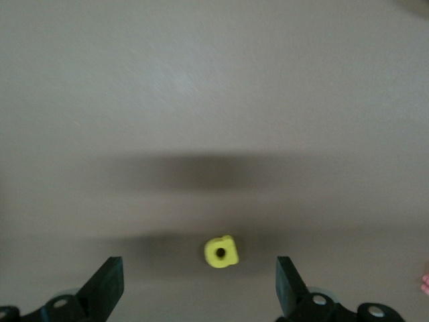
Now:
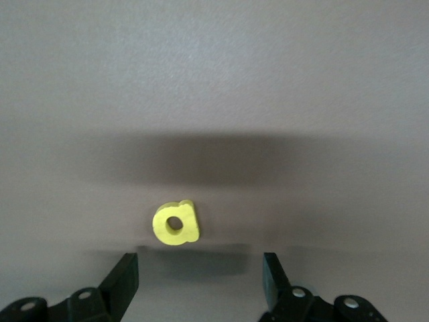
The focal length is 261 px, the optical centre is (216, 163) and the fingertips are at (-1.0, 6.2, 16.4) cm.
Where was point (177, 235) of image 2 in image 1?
[222, 260]
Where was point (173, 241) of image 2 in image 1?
[219, 265]
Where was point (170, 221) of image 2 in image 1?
[218, 251]
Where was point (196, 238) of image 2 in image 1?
[236, 261]
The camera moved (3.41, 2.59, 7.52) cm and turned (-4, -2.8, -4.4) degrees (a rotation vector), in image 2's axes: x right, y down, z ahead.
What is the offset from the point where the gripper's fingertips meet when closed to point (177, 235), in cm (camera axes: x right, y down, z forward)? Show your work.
Match in image 1: (222, 260)
Lens distortion: small
Corrected for the turn = (222, 260) rotated by (4, 2.8, 4.4) degrees = (228, 241)
Disparity in x = 228 - 177 = 51 px
Pixels from centre = 228 - 216 = 12 px
Depth = (focal length · move right - pixels from centre · move ahead) / disparity = (261 · 3.41 - 12 · 7.52) / 51 = (890.01 - 90.24) / 51 = 799.77 / 51 = 15.7 cm
Right of the camera = (x - centre x) · depth / focal length = (177 - 216) · 15.7 / 261 = -2.3 cm
Down from the camera = (y - centre y) · depth / focal length = (235 - 163) · 15.7 / 261 = 4.3 cm
Offset = (right, down, depth) - fingertips = (-2.3, 4.3, 15.7) - (-1.0, 6.2, 16.4) = (-1.3, -1.9, -0.7) cm
Would the fingertips close on that exact spot? no
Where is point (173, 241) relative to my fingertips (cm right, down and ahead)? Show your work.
Match in image 1: (219, 265)
Lens distortion: small
Corrected for the turn = (219, 265) rotated by (4, 2.8, 4.4) degrees = (225, 245)
Disparity in x = 225 - 173 = 52 px
Pixels from centre = 225 - 216 = 9 px
Depth = (focal length · move right - pixels from centre · move ahead) / disparity = (261 · 3.41 - 9 · 7.52) / 52 = (890.01 - 67.68) / 52 = 822.33 / 52 = 15.8 cm
Right of the camera = (x - centre x) · depth / focal length = (173 - 216) · 15.8 / 261 = -2.6 cm
Down from the camera = (y - centre y) · depth / focal length = (241 - 163) · 15.8 / 261 = 4.7 cm
Offset = (right, down, depth) - fingertips = (-2.6, 4.7, 15.8) - (-1.0, 6.2, 16.4) = (-1.6, -1.5, -0.6) cm
Would the fingertips close on that exact spot? maybe
